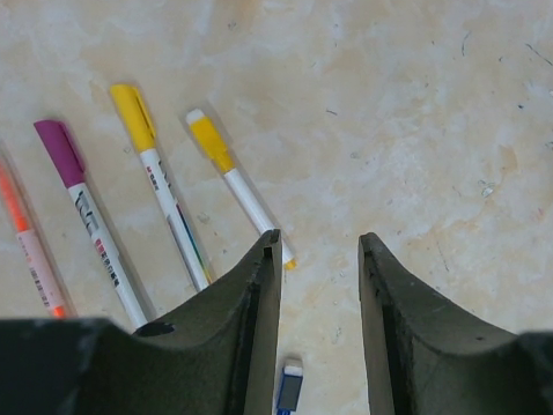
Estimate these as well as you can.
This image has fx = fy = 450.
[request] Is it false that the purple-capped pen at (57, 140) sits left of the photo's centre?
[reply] No
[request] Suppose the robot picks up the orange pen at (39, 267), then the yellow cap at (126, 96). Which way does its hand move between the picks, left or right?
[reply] Right
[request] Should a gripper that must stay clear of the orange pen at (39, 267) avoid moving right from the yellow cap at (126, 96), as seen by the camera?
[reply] No
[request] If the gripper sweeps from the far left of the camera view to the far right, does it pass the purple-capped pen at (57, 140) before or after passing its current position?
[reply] Before
